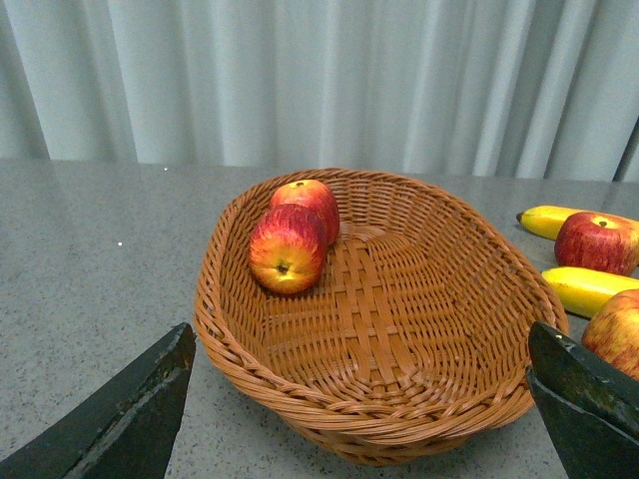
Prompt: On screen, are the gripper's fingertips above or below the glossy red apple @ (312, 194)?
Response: below

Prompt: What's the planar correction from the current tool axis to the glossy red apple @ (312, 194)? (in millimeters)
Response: left: 15 mm, down: 73 mm

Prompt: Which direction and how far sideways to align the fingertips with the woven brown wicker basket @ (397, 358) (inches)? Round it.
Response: right: 2 in

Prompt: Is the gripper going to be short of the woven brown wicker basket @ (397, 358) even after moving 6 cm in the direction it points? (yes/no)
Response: yes

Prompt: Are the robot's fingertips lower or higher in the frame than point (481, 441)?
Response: higher

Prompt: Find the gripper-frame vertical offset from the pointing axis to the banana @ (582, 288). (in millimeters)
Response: down: 130 mm

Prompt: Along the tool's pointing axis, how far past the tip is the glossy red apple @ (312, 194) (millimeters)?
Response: 264 mm

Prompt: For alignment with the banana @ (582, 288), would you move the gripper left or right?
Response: right

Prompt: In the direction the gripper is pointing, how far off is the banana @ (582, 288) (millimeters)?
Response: 194 mm

